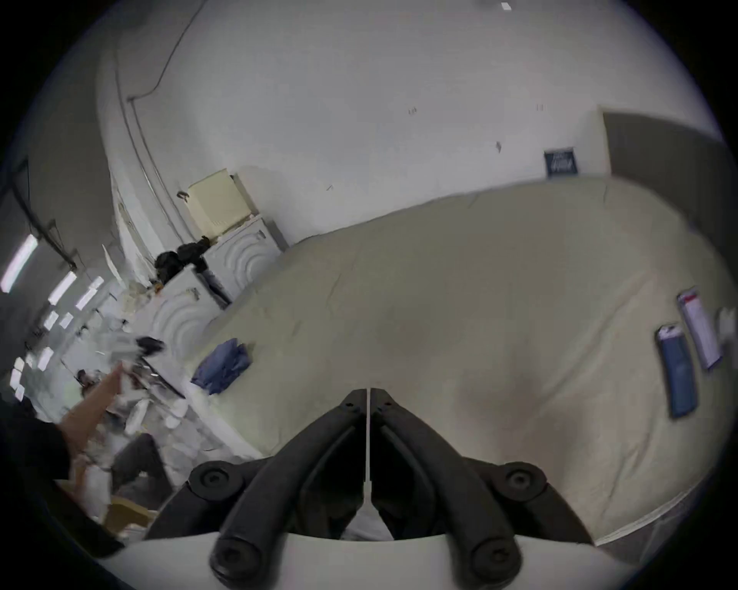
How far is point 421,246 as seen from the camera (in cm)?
65.7

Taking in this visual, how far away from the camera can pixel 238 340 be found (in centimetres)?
67.9

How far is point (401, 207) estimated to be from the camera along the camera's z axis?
3.803 ft

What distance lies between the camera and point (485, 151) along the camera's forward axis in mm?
796

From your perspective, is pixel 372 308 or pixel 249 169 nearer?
pixel 372 308

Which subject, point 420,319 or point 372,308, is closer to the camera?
point 420,319

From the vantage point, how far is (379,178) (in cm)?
109.5

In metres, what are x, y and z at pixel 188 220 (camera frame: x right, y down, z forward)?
(-1.737, -0.719, 1.545)

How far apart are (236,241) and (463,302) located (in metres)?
1.42

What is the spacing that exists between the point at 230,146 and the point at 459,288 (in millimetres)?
1867

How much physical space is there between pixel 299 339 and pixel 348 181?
3.304 ft

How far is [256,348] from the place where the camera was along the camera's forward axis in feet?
1.90

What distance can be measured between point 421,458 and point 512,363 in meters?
0.28

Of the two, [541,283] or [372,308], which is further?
[372,308]

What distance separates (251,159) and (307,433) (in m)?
1.78

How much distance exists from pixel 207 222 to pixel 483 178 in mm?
1747

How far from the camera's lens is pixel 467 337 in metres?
0.33

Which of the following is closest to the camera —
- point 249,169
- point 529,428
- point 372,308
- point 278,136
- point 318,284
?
point 529,428

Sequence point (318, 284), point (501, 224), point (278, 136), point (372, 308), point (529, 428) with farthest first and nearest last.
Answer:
point (278, 136) > point (318, 284) > point (501, 224) > point (372, 308) > point (529, 428)

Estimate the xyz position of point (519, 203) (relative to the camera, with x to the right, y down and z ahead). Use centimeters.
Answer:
(54.0, -32.9, 61.8)

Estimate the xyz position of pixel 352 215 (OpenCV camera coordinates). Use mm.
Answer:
(-103, -501, 1305)

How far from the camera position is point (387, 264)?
0.65m

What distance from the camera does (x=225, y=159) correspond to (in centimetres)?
130.1
